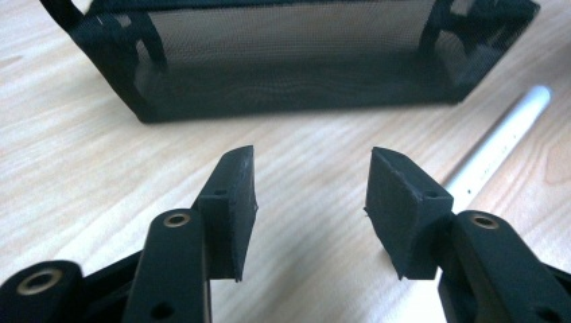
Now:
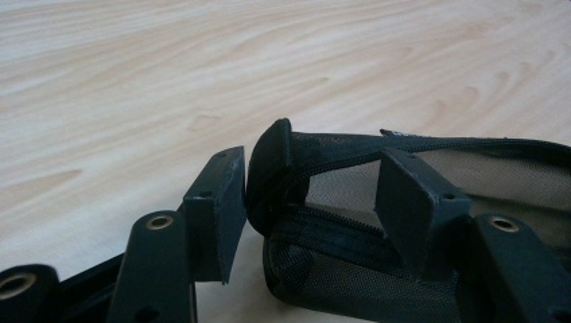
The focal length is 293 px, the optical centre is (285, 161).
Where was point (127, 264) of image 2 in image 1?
on the gripper
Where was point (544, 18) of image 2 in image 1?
out of view
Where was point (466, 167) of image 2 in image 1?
out of view
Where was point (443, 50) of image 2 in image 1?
out of view
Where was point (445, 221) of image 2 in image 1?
on the gripper
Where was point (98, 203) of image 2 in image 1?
[37, 74]
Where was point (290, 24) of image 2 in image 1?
out of view
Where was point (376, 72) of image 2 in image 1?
out of view
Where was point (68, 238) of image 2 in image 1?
[13, 96]
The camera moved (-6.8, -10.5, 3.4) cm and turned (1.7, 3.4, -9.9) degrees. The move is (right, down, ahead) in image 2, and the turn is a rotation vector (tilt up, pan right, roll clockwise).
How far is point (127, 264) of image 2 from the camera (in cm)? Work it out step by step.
Same point in image 1: it moves with the camera, so can't triangulate
Estimated depth ~ 5.7 cm
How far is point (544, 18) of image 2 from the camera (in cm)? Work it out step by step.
Same point in image 1: out of view, so can't triangulate
Estimated depth ~ 33.6 cm
